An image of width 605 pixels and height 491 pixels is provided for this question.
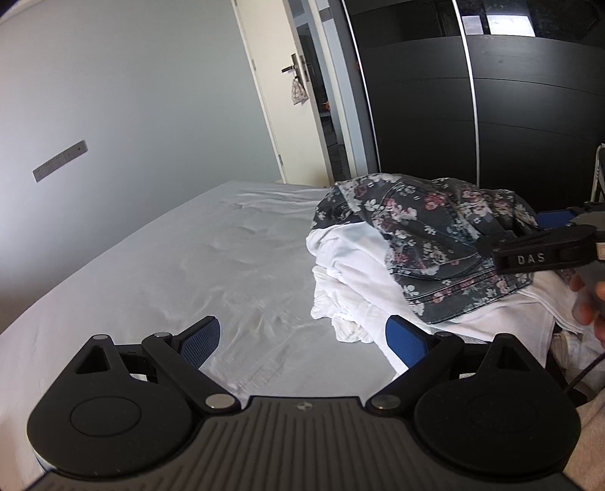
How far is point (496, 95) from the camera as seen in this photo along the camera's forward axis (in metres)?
1.010

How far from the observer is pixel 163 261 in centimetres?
73.8

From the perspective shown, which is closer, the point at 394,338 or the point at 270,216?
the point at 394,338

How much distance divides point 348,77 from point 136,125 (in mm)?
1434

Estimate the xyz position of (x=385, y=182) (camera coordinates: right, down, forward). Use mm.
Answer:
(101, -87, 335)

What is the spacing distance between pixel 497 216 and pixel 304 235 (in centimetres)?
46.3

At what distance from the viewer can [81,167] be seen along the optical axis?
133.8 cm

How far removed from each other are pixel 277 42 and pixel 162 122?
962 millimetres

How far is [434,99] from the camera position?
4.208 ft

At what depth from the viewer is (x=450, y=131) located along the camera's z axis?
4.366 feet

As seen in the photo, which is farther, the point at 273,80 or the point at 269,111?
the point at 269,111

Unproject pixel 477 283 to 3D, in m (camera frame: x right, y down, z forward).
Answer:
(0.191, 0.036, 0.268)

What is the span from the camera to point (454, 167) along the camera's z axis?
1.444 meters

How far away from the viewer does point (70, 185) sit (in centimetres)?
131.2

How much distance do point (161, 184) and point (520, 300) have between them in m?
2.032

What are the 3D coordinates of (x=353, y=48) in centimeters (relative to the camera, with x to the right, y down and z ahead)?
(30.6, -127.1, 140.3)

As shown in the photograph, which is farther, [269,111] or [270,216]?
[269,111]

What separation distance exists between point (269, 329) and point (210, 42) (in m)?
2.228

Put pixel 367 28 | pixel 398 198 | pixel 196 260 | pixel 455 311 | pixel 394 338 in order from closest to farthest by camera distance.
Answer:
pixel 394 338 < pixel 455 311 < pixel 398 198 < pixel 196 260 < pixel 367 28

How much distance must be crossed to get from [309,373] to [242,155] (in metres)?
2.084

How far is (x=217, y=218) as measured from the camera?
910 mm

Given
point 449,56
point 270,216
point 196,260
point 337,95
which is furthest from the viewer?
point 337,95

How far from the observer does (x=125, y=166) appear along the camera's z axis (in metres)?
1.551
